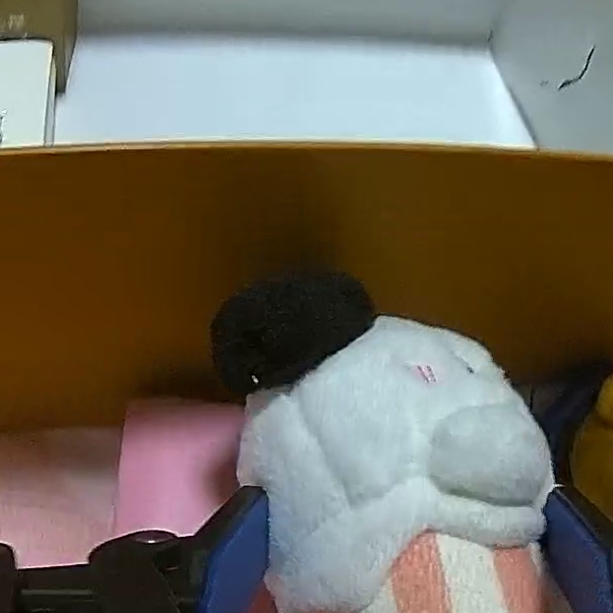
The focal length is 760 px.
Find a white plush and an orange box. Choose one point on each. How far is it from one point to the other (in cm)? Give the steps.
White plush: pixel (404, 436), depth ≈ 14.1 cm
Orange box: pixel (404, 65), depth ≈ 37.7 cm
Gap in the image plane ≈ 15.5 cm
Depth gap = 37.7 - 14.1 = 23.6 cm
Straight-line distance = sqrt(gap in the image plane^2 + depth gap^2) = sqrt(15.5^2 + 23.6^2) = 28.2 cm
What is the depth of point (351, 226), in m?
0.181
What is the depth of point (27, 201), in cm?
14.3
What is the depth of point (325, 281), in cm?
15.3
